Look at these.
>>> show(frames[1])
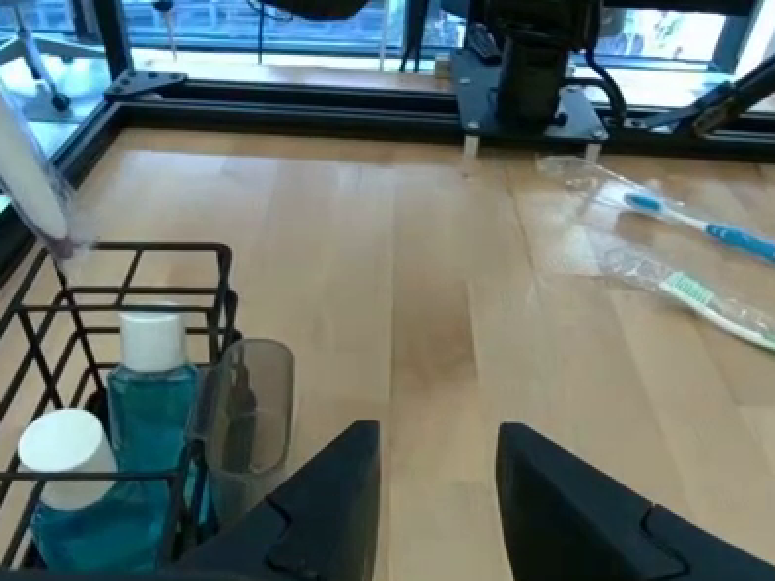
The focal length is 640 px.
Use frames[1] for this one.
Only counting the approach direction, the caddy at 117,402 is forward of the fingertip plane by 0.115 m.
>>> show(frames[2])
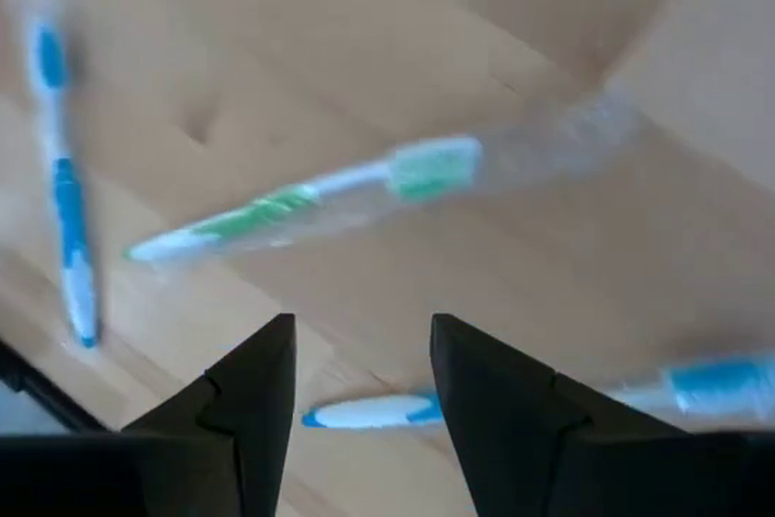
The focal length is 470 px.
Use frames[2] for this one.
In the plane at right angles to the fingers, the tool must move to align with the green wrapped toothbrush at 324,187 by 0.011 m left and 0.016 m up.
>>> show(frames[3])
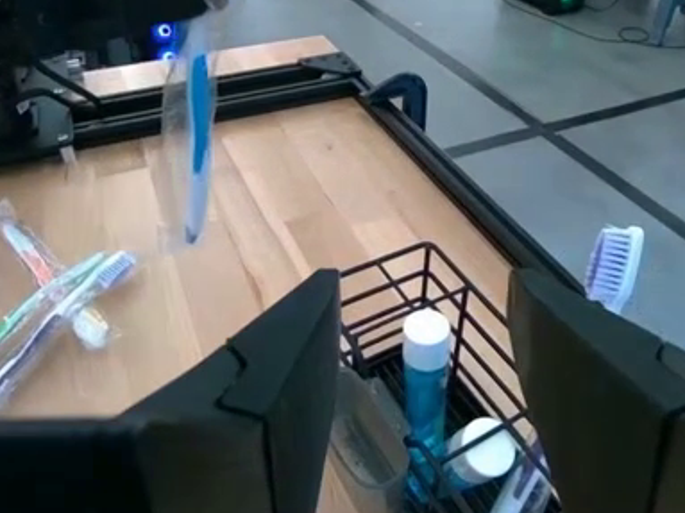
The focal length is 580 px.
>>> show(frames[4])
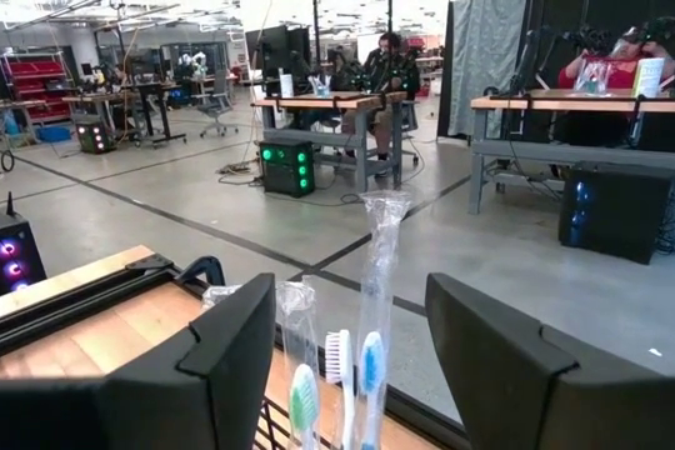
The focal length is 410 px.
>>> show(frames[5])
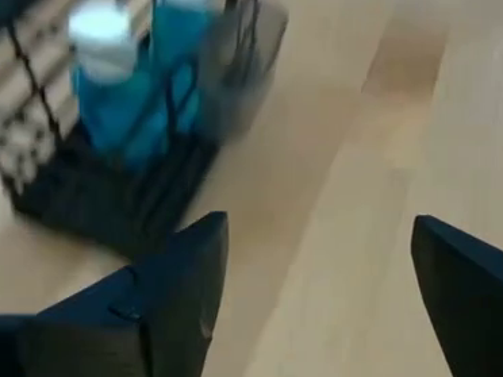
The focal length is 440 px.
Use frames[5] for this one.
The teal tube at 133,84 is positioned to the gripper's left.
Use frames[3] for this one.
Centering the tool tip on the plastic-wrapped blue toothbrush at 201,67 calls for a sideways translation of 0.083 m left.
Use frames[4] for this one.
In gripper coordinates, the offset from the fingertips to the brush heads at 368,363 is 0.016 m right, 0.093 m down and 0.083 m forward.
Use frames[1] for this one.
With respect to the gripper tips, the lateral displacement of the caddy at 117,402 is 0.107 m left.
